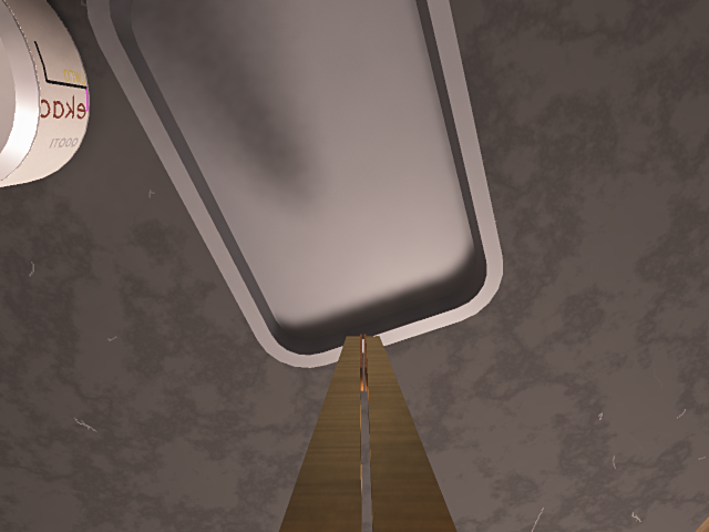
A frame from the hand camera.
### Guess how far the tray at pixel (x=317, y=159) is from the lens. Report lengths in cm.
about 15.9 cm

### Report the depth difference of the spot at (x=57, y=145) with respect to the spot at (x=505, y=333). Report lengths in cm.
about -6.2 cm

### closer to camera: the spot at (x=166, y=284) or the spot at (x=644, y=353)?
the spot at (x=166, y=284)

